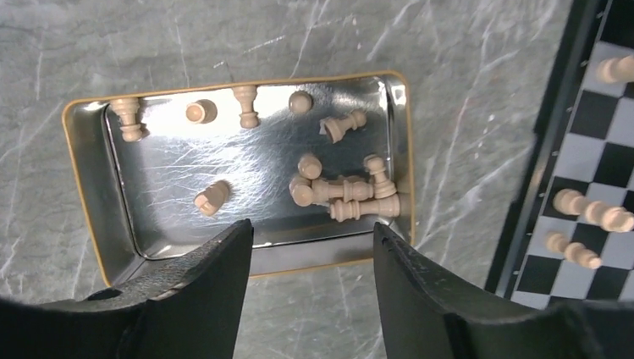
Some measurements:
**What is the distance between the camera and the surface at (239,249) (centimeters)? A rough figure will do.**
It's about 12 cm away.

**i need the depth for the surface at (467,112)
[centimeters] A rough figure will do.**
It's 26 cm away.

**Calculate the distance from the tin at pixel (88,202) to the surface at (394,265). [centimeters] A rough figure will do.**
Around 19 cm.

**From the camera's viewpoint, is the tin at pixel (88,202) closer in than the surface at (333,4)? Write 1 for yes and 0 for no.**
1

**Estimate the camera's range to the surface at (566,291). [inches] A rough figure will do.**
The depth is 11 in.

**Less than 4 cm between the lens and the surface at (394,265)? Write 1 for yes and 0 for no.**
0

